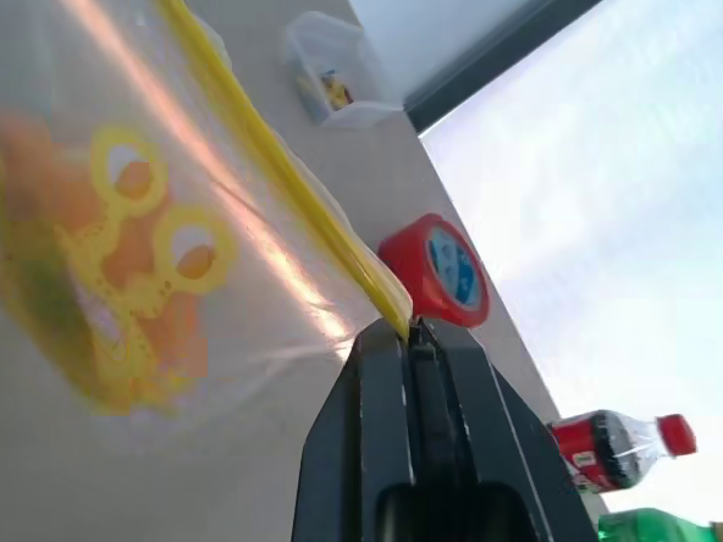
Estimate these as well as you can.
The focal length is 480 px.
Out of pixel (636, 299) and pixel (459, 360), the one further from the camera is pixel (636, 299).
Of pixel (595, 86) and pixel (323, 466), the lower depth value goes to pixel (323, 466).
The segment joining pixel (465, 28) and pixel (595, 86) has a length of 0.244 m.
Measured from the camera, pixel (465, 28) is 0.832 m away.
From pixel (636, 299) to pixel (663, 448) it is 0.411 m.
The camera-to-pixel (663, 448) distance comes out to 0.379 m.
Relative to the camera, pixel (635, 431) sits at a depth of 0.395 m.
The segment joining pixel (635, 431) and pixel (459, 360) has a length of 0.404 m.
